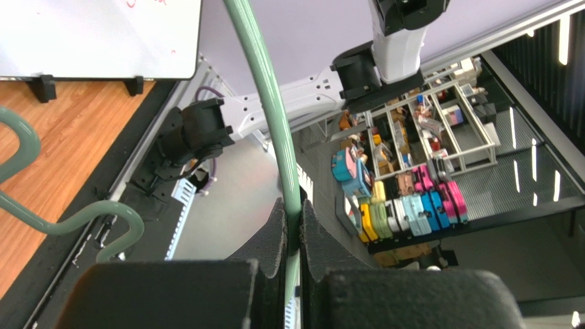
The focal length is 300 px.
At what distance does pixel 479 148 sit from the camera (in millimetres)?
3892

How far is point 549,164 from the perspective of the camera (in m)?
3.567

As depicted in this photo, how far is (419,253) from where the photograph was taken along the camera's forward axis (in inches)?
160.28

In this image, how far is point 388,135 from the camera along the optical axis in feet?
15.708

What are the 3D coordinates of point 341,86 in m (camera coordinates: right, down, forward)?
(0.069, -0.126, 0.462)

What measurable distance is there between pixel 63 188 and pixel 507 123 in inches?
195.24

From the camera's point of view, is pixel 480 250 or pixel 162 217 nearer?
pixel 162 217

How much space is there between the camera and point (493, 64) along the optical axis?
14.963 feet

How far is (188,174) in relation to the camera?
20.06 inches

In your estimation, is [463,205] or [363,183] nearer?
[463,205]

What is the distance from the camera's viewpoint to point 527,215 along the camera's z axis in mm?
3377

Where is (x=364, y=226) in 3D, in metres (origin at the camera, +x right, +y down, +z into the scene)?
(0.906, 0.800, 3.988)

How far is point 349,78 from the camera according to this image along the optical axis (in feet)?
1.510

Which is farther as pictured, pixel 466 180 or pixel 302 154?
pixel 466 180

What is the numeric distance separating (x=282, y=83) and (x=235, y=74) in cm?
12.8

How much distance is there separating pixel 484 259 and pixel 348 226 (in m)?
1.623

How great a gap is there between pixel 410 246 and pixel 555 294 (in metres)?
1.515

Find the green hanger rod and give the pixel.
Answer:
(264, 89)
